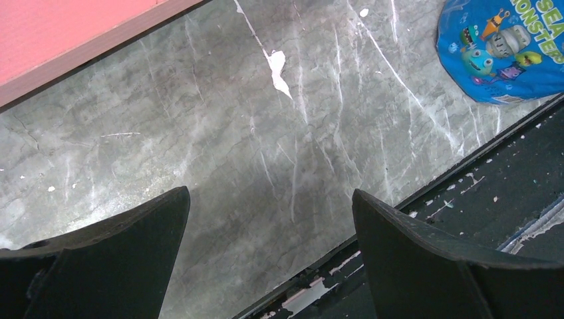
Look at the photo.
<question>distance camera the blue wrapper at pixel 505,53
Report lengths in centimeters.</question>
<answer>About 18.4 cm from the camera.</answer>
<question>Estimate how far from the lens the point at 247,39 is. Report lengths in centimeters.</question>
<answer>Around 19.1 cm.</answer>
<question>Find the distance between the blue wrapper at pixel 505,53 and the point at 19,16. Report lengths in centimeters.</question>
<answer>It's about 27.6 cm.</answer>
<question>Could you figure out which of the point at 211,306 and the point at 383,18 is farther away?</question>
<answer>It would be the point at 383,18.</answer>
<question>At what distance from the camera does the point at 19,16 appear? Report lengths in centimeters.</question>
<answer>Roughly 13.7 cm from the viewpoint.</answer>
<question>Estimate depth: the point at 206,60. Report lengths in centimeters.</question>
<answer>About 18.4 cm from the camera.</answer>
